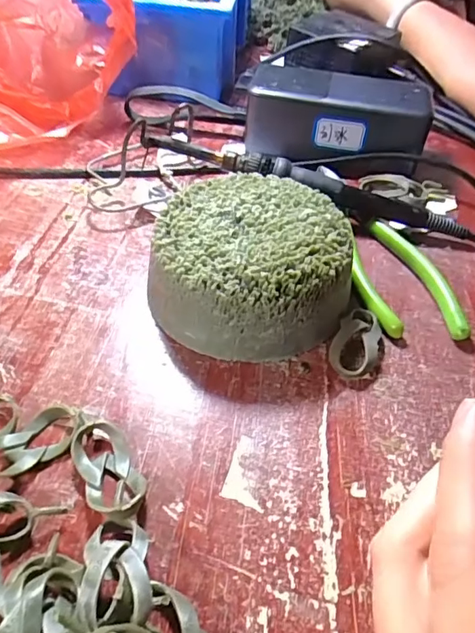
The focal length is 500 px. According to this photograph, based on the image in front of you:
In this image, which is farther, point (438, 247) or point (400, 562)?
point (438, 247)

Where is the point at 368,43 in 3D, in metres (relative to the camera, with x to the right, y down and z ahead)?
(0.109, -0.227, 0.414)

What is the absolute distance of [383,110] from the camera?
34.0 centimetres

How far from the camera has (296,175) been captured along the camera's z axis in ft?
1.029

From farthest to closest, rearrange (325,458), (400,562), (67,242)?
(67,242)
(325,458)
(400,562)

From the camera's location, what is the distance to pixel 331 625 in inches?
6.80

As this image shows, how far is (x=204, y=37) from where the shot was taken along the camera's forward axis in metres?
0.390

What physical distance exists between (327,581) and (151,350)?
13.2cm

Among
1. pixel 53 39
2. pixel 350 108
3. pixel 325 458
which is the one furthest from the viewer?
pixel 53 39

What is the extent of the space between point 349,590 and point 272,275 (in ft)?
0.429

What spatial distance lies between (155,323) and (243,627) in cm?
14.6

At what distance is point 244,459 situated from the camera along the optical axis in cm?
21.4

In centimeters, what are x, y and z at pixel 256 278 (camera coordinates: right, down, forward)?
(0.9, -1.7, 22.8)

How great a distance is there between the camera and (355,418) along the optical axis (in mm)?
230

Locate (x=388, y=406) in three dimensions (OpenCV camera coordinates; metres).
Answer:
(0.072, 0.043, 0.236)

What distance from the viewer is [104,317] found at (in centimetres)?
26.6

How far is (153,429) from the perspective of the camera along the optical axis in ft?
0.731

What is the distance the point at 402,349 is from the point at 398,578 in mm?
157

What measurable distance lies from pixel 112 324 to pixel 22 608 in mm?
139

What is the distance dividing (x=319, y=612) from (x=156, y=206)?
24.3 centimetres

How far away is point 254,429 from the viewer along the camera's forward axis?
224 mm

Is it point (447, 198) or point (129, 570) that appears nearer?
point (129, 570)
